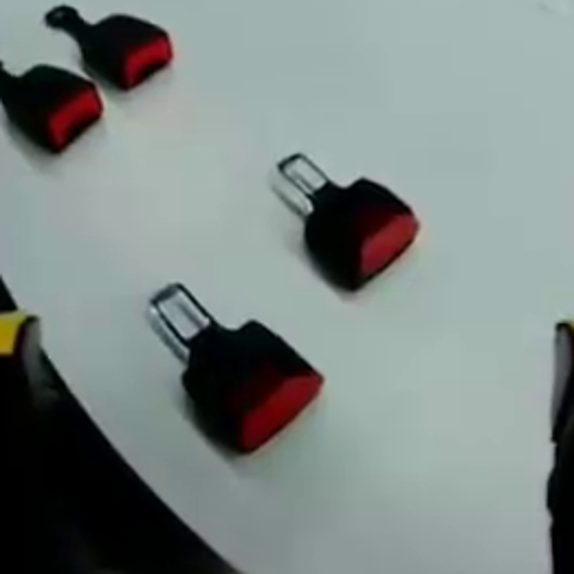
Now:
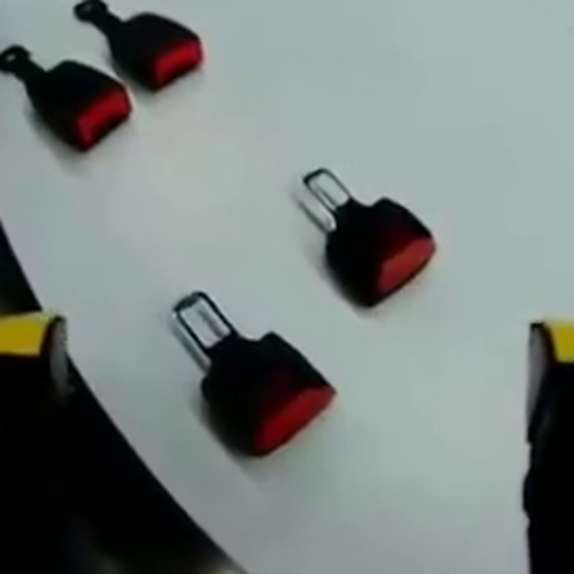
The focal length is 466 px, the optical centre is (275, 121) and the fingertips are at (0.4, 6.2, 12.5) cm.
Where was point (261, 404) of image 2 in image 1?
[246, 396]
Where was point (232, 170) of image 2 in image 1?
[205, 162]
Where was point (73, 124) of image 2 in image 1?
[45, 126]
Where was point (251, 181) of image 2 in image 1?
[227, 172]
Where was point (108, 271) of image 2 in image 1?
[84, 268]
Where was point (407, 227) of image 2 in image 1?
[388, 206]
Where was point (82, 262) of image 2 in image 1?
[58, 262]
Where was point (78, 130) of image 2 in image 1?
[50, 132]
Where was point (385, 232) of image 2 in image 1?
[365, 212]
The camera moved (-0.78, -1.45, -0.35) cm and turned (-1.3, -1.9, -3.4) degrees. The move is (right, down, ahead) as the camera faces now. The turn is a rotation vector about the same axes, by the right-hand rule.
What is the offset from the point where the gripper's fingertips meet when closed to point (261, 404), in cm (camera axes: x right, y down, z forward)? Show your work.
In image 1: (246, 396)
Lens distortion: too large to triangulate
Depth by eye ~ 17.7 cm
Right of the camera ~ -0.6 cm
Down from the camera ~ 12.4 cm
From the fingertips = (right, down, depth) - fingertips = (-0.6, 12.4, 17.7) - (0.4, 6.2, 12.5) = (-1.0, 6.2, 5.2) cm
Between the fingers? no
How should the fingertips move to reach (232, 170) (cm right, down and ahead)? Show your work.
In image 1: (205, 162)
Lens distortion: small
Without the rotation = (205, 162) rotated by (1.3, 1.9, 3.4) degrees = (219, 147)
Shift in y = 147 - 170 = -23 px
Pixels from centre = 147 - 121 = 26 px
Depth = (focal length * move down - pixels from centre * move ahead) / shift = (466 * (-1.45) - 26 * (-0.35)) / (-23) = (-675.7 - (-9.1)) / (-23) = -666.6 / (-23) = 29.0 cm
Right of the camera = (x - centre x) * depth / focal length = (232 - 275) * 29.0 / 466 = -2.7 cm
Down from the camera = (y - centre y) * depth / focal length = (170 - 121) * 29.0 / 466 = 3.0 cm
From the fingertips = (right, down, depth) - fingertips = (-2.7, 3.0, 29.0) - (0.4, 6.2, 12.5) = (-3.1, -3.2, 16.5) cm
Between the fingers? no
